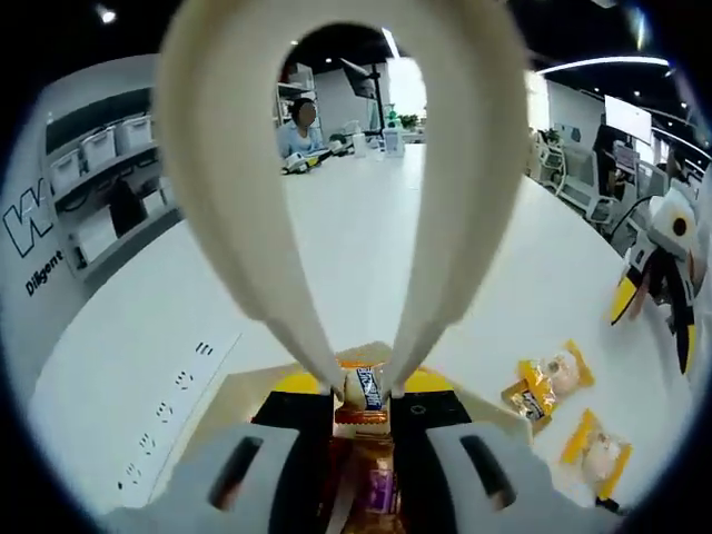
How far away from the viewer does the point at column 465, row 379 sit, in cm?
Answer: 14.5 centimetres
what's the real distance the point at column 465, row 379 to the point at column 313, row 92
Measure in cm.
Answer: 469.7 centimetres
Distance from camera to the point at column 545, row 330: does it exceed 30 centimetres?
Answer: no
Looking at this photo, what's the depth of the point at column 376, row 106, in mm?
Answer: 1576 millimetres
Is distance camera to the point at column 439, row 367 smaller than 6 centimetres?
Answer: no
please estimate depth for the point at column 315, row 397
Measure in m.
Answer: 0.082 metres
